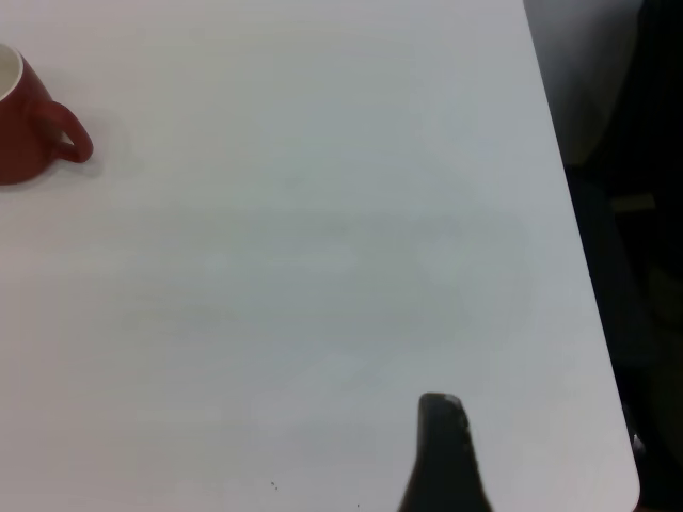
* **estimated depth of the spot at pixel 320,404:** 46 cm
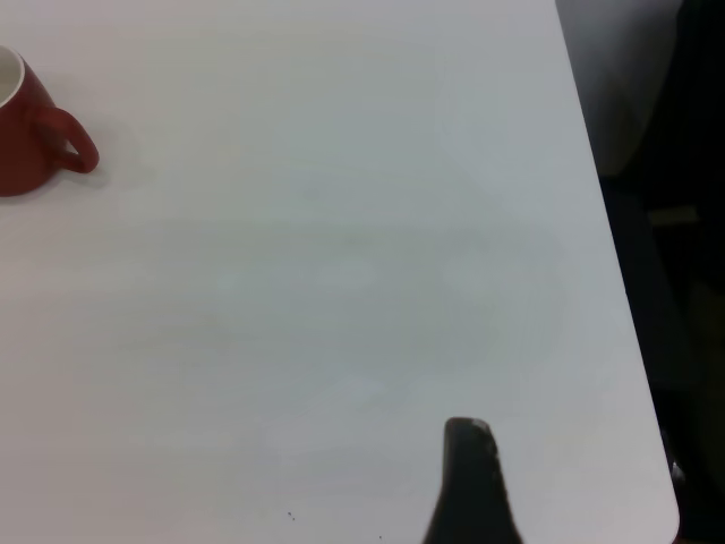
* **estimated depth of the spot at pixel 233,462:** 45 cm
